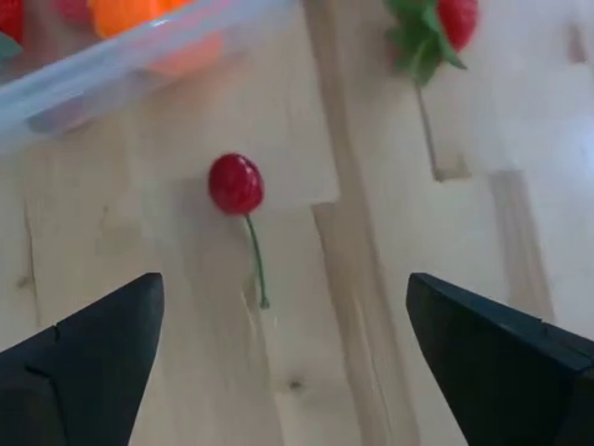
Question: What's nearer the camera in this picture, pixel <546, 265> or pixel <16, 341>?
Answer: pixel <16, 341>

Question: What's nearer the camera in this picture, pixel <469, 309> or the stem at <258, 255>?
Answer: pixel <469, 309>

Question: What's nearer the camera in this picture, pixel <488, 136> or pixel <561, 426>?
Answer: pixel <561, 426>

Question: What's nearer the camera in this picture, pixel <511, 327> or pixel <557, 290>?
Answer: pixel <511, 327>

